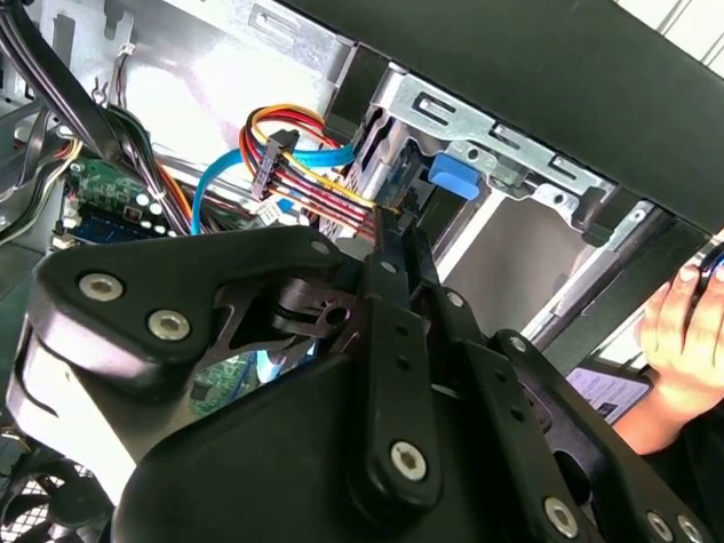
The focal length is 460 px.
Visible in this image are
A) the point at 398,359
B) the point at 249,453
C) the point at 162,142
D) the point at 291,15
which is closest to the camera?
the point at 249,453

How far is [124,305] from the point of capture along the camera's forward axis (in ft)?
0.236

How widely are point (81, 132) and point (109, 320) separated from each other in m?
0.137

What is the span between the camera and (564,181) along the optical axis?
13.9 cm

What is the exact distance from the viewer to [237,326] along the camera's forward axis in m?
0.101

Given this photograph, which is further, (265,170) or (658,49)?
(265,170)

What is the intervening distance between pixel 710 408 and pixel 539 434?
1.550 feet

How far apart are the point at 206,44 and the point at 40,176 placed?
13.6 centimetres

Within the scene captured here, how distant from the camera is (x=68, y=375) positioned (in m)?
0.070

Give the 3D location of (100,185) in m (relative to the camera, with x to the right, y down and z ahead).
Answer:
(-0.171, -0.056, 0.292)

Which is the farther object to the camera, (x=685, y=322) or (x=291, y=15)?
(x=685, y=322)

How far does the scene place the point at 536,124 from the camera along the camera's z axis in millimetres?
124

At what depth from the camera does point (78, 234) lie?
0.280m

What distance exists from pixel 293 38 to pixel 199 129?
0.664 feet

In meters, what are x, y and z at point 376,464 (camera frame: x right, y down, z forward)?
(0.002, 0.027, 0.064)

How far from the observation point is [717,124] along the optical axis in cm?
12.5

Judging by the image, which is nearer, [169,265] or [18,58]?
[169,265]

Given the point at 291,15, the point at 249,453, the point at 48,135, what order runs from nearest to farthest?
the point at 249,453
the point at 291,15
the point at 48,135

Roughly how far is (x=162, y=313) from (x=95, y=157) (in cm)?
26.4

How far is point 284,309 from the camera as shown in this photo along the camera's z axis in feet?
0.367

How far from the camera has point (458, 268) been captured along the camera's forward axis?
0.967 feet

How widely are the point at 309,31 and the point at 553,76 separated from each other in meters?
0.063

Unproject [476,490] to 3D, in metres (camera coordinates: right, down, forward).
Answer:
(0.019, 0.037, 0.077)
